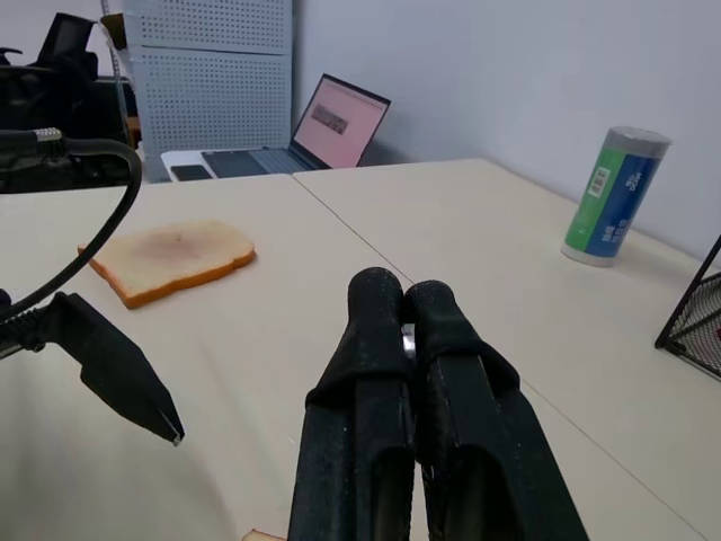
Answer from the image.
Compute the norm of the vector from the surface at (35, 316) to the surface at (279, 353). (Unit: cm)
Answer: 16.8 centimetres
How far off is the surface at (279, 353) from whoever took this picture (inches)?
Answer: Maybe 13.1 inches.
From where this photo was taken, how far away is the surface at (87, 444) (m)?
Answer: The surface at (87, 444) sits about 0.250 metres away.
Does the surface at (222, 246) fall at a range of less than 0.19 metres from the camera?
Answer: No.
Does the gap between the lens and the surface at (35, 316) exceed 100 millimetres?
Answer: Yes.
